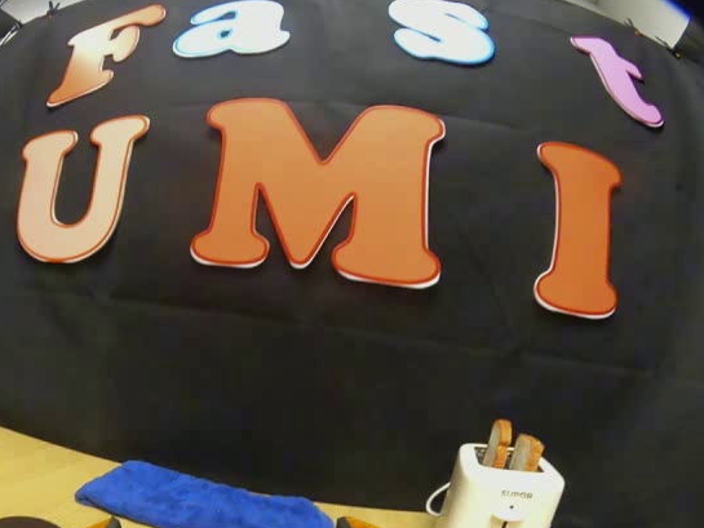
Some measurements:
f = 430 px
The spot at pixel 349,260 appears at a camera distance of 60 cm.
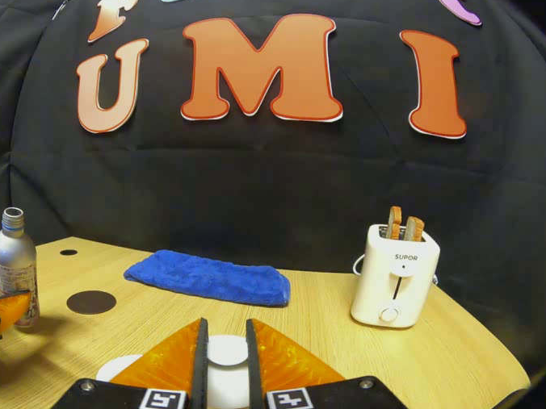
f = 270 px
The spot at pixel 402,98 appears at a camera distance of 46 cm.
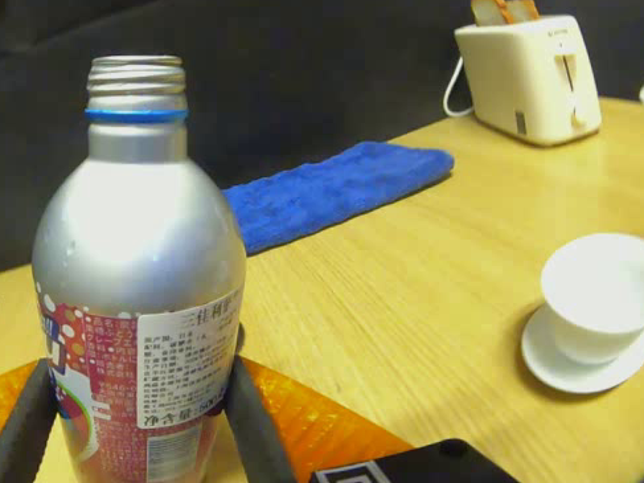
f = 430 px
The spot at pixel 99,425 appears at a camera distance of 10 cm.
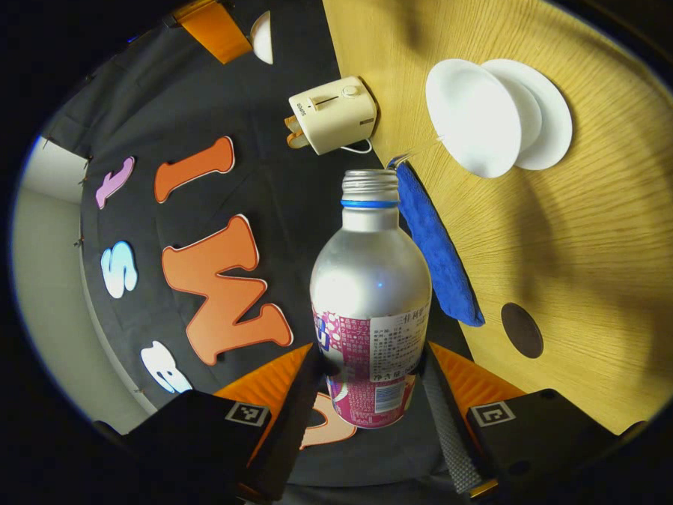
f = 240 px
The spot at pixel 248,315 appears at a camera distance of 53 cm.
